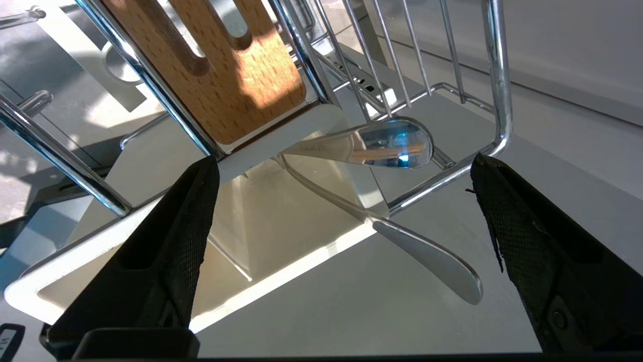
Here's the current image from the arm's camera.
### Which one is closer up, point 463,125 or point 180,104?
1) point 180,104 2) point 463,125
1)

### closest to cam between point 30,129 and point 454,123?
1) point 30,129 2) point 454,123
1)

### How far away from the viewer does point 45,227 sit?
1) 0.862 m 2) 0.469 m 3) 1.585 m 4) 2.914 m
2)

